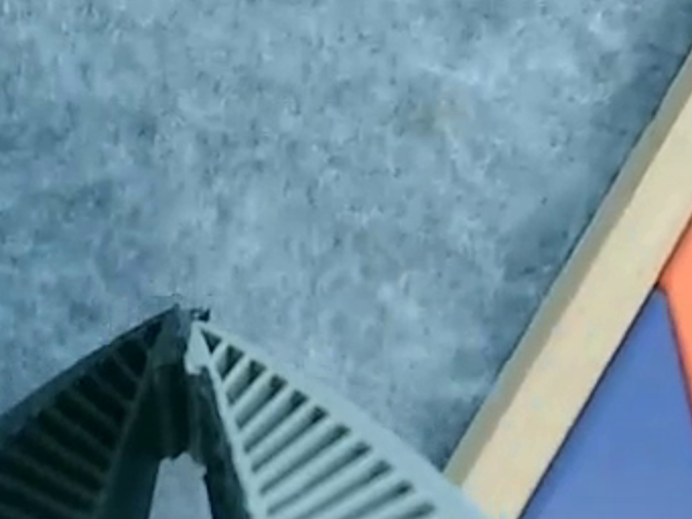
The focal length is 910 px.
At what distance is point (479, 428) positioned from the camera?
139 mm

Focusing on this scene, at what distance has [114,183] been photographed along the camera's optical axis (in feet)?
0.432

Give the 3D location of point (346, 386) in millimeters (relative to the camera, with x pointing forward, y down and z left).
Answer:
(138, 19, 0)

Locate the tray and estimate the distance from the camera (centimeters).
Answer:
(617, 280), 14.0 centimeters

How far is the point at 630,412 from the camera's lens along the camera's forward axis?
0.139m

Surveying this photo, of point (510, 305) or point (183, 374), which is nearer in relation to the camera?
point (183, 374)

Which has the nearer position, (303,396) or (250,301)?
(303,396)

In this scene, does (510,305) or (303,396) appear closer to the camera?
(303,396)

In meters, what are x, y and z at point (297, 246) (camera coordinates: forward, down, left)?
(0.138, -0.002, 0.007)

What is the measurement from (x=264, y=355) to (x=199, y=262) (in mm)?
25

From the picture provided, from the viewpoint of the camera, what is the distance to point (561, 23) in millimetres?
149

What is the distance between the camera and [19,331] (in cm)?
12.7

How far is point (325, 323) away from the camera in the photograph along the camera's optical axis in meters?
0.138

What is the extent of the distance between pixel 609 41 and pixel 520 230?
34 mm

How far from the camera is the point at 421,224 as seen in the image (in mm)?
142

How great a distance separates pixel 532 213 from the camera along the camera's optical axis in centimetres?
14.7

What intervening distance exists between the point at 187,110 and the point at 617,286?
6.8cm
